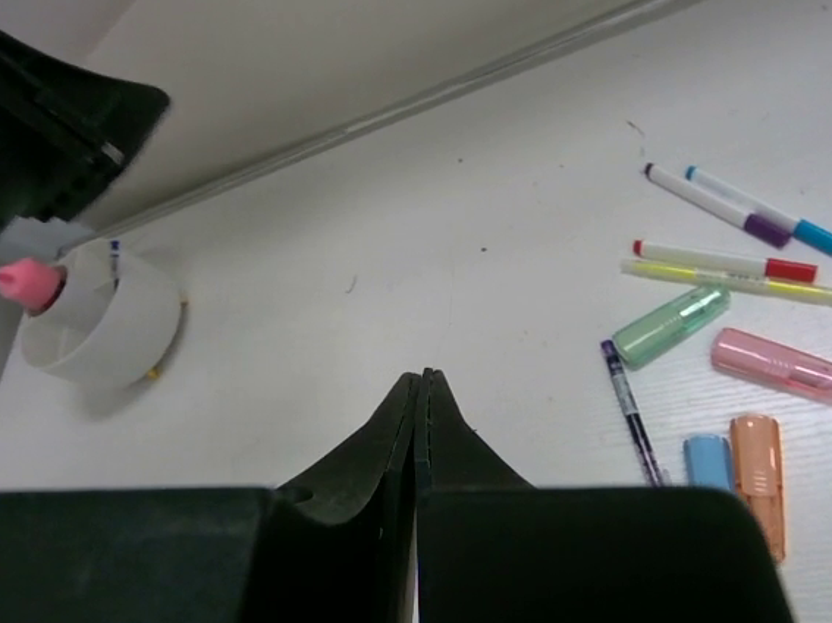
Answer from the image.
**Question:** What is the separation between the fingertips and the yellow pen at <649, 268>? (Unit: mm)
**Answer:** 329 millimetres from the fingertips.

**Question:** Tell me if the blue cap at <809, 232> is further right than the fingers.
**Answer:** yes

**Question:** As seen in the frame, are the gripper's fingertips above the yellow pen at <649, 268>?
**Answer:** No.

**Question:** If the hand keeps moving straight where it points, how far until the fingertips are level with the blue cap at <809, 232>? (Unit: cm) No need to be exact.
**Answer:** Approximately 21 centimetres.

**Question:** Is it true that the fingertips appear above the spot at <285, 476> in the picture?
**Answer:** Yes.

